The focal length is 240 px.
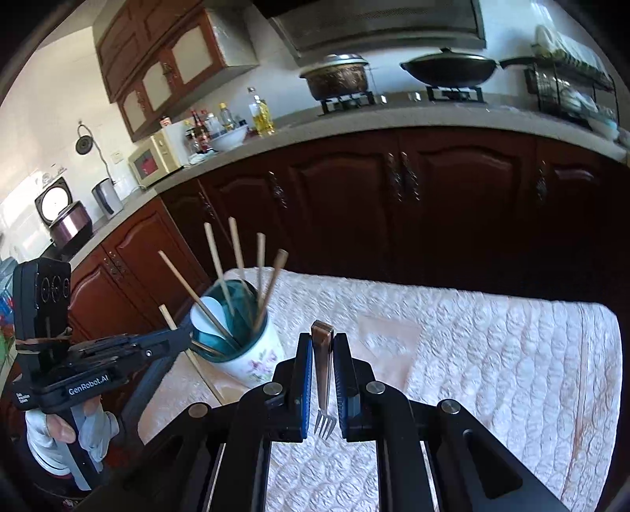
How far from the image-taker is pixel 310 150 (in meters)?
0.648

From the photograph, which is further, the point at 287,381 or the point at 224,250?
the point at 224,250

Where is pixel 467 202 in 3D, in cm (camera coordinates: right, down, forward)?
(42.3, -21.9, 56.8)

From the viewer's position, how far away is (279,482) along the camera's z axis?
23.4 cm

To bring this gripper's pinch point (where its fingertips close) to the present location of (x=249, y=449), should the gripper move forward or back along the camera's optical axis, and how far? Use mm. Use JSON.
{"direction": "back", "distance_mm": 77}

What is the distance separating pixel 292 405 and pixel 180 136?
153.1 cm

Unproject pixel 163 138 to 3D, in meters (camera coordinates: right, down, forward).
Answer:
(-0.868, -0.799, 0.991)

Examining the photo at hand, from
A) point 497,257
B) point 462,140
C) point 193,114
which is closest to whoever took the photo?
point 462,140

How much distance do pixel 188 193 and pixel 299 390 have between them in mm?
1156

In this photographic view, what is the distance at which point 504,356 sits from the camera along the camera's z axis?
253 millimetres

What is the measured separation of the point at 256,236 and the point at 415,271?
0.658m

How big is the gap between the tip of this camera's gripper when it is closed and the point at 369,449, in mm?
221

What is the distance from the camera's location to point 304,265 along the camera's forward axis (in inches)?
40.19

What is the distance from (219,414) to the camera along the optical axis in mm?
69

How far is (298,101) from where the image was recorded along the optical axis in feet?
3.298

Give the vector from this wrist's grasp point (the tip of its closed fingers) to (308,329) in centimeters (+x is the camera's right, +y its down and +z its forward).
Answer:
(-1.6, 4.8, 28.4)

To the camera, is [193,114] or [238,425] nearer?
[238,425]

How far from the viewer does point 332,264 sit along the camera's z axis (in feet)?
3.149

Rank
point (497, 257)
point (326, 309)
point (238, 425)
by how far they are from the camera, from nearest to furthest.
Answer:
point (238, 425) → point (326, 309) → point (497, 257)

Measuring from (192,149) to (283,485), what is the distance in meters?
1.481

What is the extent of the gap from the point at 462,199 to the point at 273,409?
70.4 centimetres

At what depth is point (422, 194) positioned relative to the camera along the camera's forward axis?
61.4cm

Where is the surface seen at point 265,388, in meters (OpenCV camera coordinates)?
(-0.019, 0.039, 0.080)

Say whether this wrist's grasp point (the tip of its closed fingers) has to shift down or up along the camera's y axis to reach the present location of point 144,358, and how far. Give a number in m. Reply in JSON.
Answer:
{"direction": "down", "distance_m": 0.021}

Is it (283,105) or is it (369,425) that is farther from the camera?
(283,105)

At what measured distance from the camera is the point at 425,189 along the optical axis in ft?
1.970

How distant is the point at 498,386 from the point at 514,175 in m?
0.548
